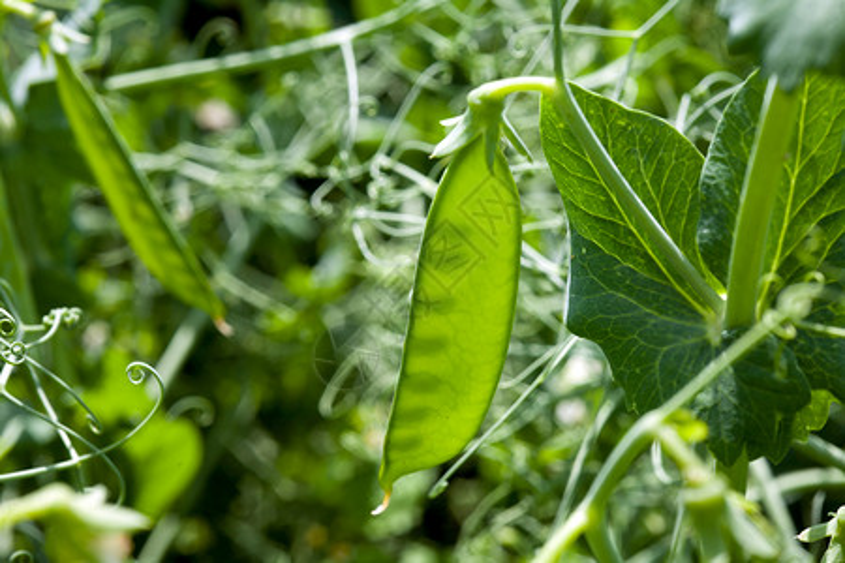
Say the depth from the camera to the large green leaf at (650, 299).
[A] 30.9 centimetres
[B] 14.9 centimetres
A

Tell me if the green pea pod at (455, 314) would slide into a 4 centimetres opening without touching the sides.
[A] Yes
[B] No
A

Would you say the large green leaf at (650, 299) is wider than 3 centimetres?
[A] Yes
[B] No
A

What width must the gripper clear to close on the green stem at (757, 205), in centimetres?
0.6 centimetres.

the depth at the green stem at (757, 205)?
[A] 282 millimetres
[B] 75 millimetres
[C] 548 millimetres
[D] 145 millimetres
A

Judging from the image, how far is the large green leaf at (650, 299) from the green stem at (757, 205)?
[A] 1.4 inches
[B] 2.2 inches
A

